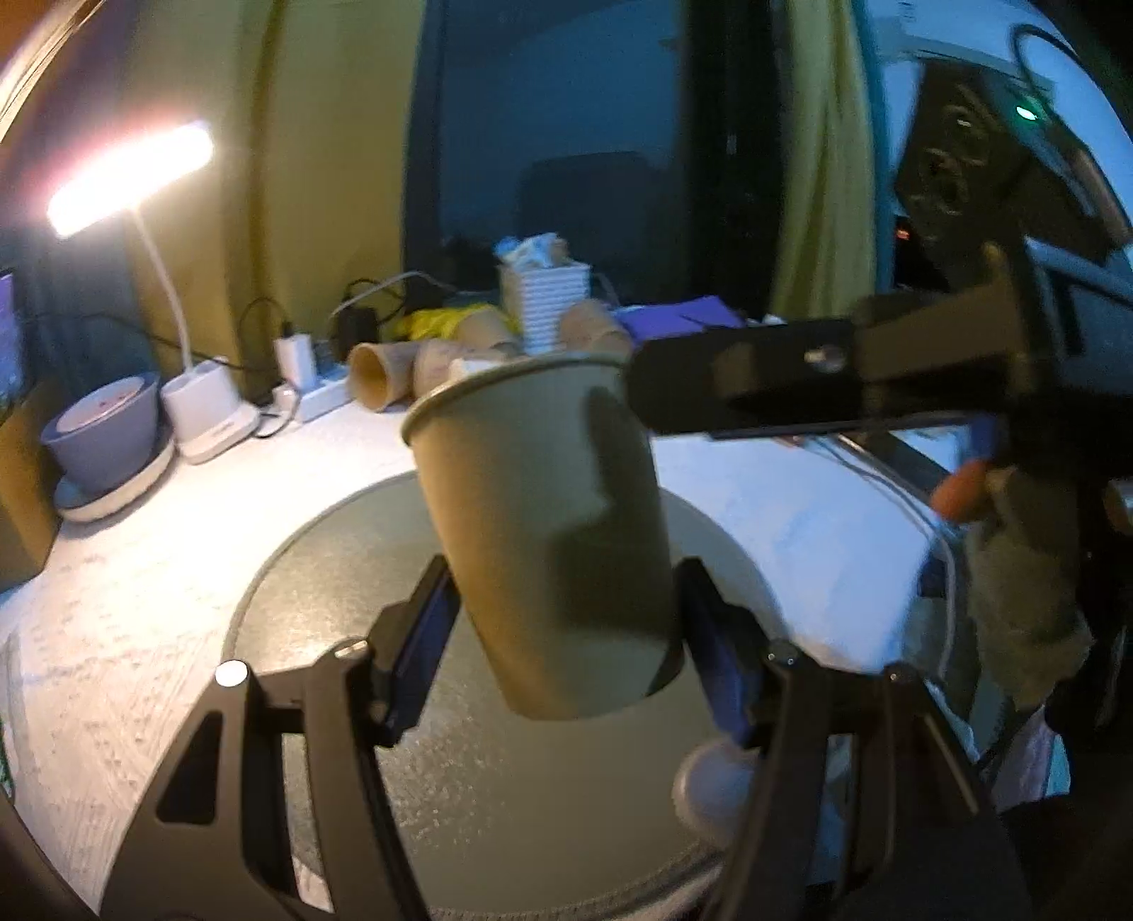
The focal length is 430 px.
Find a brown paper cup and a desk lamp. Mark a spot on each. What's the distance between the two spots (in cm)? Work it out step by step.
Brown paper cup: at (532, 455), depth: about 8.9 cm
Desk lamp: at (210, 417), depth: about 36.1 cm
Difference in the image plane: about 38.6 cm
Depth difference = 36.1 - 8.9 = 27.2 cm
Distance = sqrt(difference in the image plane^2 + depth difference^2) = sqrt(38.6^2 + 27.2^2) = 47.2 cm
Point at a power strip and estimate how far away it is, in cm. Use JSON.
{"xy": [332, 391], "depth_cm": 43.0}
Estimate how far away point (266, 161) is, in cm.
30.4
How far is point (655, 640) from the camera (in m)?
0.091
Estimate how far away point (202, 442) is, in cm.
34.1
